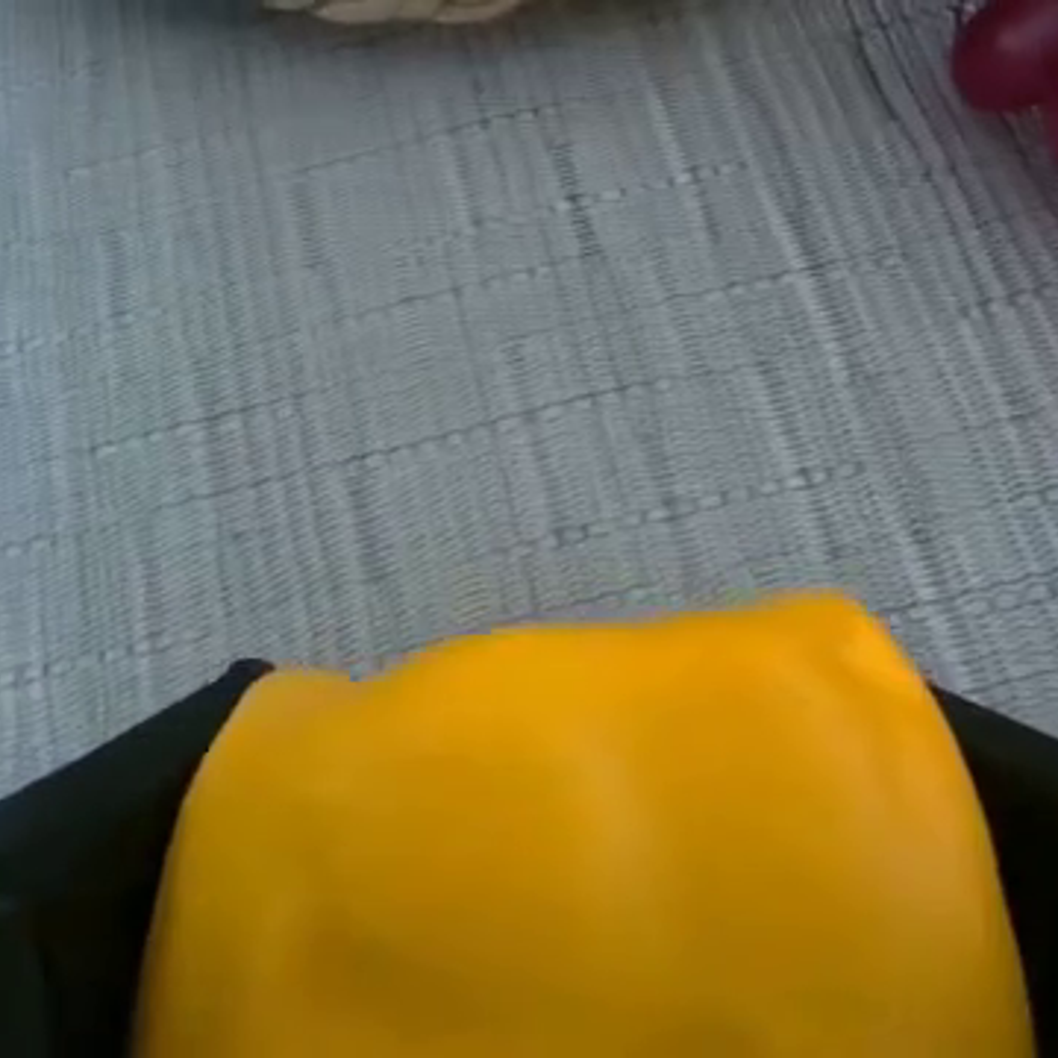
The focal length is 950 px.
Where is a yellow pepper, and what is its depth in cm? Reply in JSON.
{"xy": [592, 841], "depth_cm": 6.7}
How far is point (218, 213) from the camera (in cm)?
15.8
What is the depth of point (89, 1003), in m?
0.065
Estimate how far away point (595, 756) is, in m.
0.070
